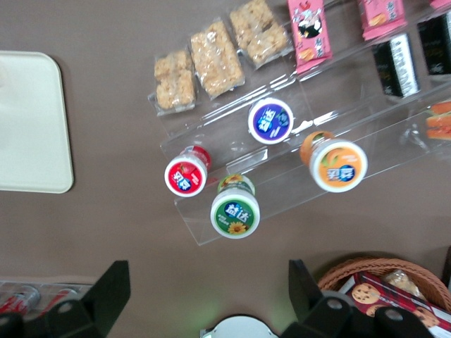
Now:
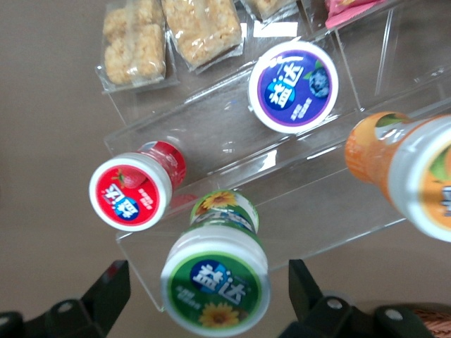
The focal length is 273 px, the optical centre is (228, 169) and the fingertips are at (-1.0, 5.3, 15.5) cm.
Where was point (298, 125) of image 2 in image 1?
[273, 140]
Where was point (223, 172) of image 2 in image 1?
[233, 163]
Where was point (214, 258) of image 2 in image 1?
[234, 201]
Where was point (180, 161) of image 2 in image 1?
[207, 157]
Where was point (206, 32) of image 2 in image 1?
[221, 76]
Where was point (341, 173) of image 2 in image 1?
[300, 165]
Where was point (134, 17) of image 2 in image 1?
[174, 65]
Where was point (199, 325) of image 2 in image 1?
[228, 233]
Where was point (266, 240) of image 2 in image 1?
[260, 201]
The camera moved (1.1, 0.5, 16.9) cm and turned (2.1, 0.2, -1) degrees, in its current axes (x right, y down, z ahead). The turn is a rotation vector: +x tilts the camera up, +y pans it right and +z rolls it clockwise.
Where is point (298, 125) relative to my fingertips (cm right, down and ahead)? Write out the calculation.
Match in image 1: (273, 140)
Lens distortion: small
With the camera's turn undone = (273, 140) rotated by (-2.1, -0.2, 1) degrees = (272, 151)
Disparity in x = 272 − 298 = -26 px
Pixels from centre = 272 − 228 = 44 px
Depth = (focal length × move right − pixels from centre × move ahead) ÷ disparity = (273 × 1.1 − 44 × 16.9) ÷ (-26) = (300.3 − 743.6) ÷ (-26) = -443.3 ÷ (-26) = 17.1 cm
Right of the camera = (x − centre x) × depth ÷ focal length = (298 − 228) × 17.1 ÷ 273 = 4.4 cm
Down from the camera = (y − centre y) × depth ÷ focal length = (125 − 169) × 17.1 ÷ 273 = -2.8 cm
Offset = (right, down, depth) − fingertips = (4.4, -2.8, 17.1) − (-1.0, 5.3, 15.5) = (5.4, -8.1, 1.6) cm
Would the fingertips close on that exact spot? no
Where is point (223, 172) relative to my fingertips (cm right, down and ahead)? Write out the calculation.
Match in image 1: (233, 163)
Lens distortion: small
With the camera's turn undone = (233, 163) rotated by (-2.1, -0.2, 1) degrees = (232, 173)
Disparity in x = 232 − 223 = 9 px, too small to triangulate
Estimated depth ≈ 34.4 cm
Right of the camera = (x − centre x) × depth ÷ focal length = (223 − 228) × 34.4 ÷ 273 = -0.6 cm
Down from the camera = (y − centre y) × depth ÷ focal length = (172 − 169) × 34.4 ÷ 273 = 0.4 cm
Offset = (right, down, depth) − fingertips = (-0.6, 0.4, 34.4) − (-1.0, 5.3, 15.5) = (0.4, -4.9, 18.9) cm
Would the fingertips close on that exact spot? no
